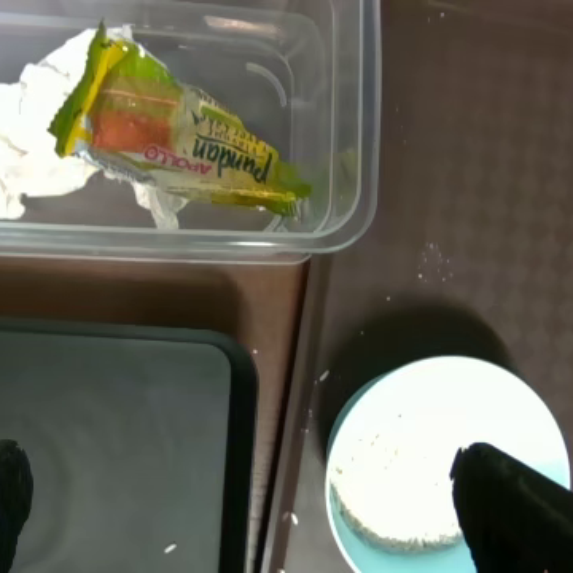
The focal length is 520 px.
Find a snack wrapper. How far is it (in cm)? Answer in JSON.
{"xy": [139, 121], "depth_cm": 22.5}
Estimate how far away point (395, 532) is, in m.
0.284
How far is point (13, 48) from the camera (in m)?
0.282
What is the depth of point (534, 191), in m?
0.303
